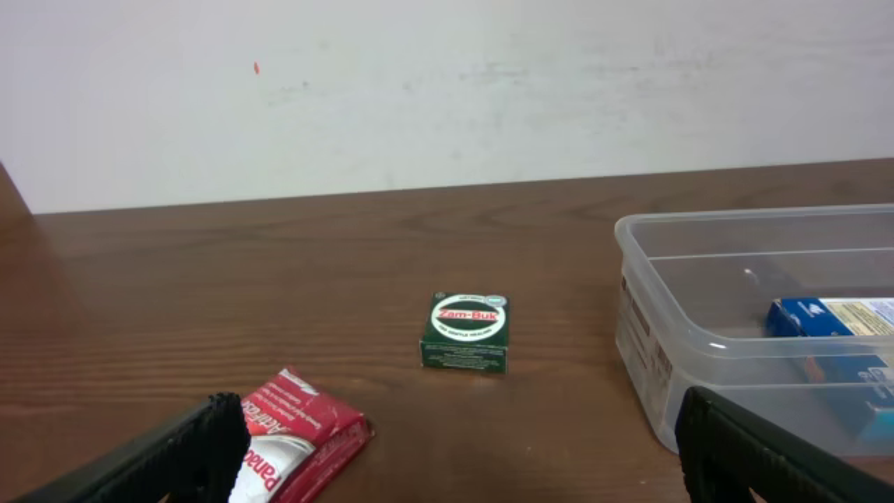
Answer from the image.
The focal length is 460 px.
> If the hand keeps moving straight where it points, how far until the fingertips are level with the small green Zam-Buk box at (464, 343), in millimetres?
189 millimetres
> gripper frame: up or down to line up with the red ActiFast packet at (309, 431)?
down
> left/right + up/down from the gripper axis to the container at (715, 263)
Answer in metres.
right: 0.191 metres; down: 0.078 metres
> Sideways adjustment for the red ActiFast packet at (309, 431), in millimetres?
left: 77 millimetres
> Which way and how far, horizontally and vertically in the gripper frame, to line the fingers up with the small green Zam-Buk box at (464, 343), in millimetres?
right: 10 millimetres; down: 126 millimetres
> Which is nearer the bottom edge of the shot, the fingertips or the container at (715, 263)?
the fingertips
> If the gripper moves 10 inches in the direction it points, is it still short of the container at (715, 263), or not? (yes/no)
no
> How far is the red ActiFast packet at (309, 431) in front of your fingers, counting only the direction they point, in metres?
0.109 metres
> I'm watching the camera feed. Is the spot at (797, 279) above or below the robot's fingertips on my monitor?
above
